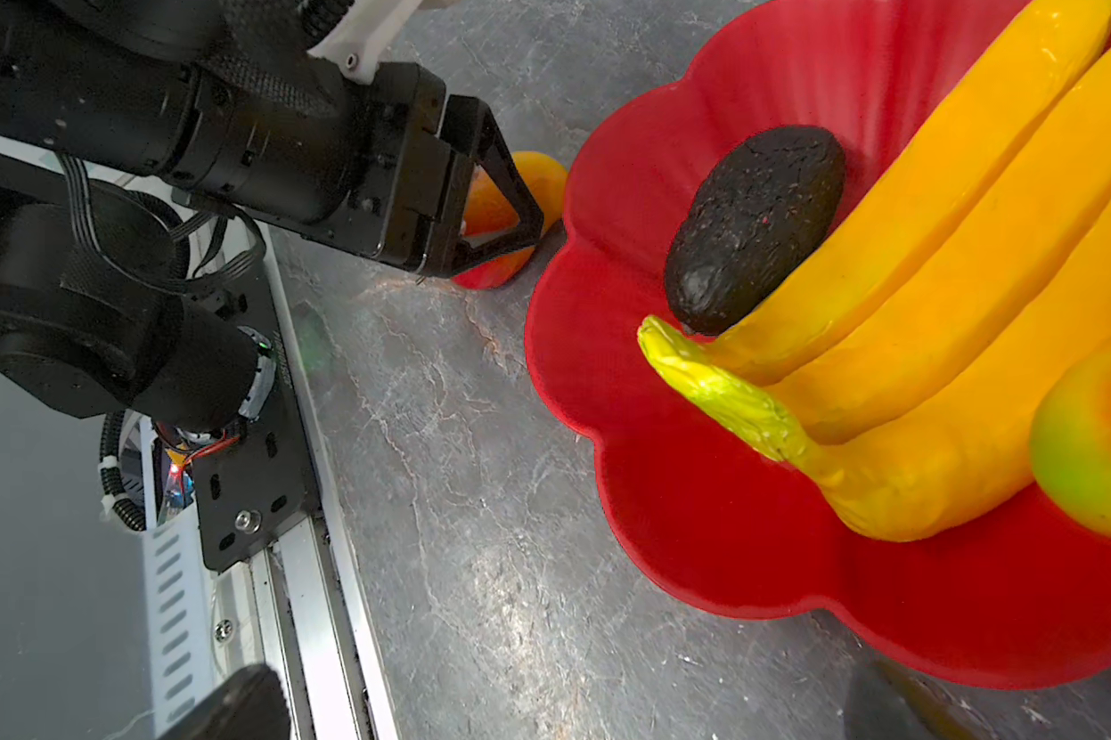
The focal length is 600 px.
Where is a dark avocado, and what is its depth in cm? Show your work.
Position in the image: (755, 227)
Edges: (669, 304), (834, 138)
Apparent size = sqrt((834 - 669)^2 + (304 - 138)^2) = 234 px
Physical size: about 9.0 cm
Distance from the camera = focal length * physical size / apparent size = 600 * 9.0 / 234 = 23.1 cm
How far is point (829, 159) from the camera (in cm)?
23.7
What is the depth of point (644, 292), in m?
0.27
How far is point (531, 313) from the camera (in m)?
0.25
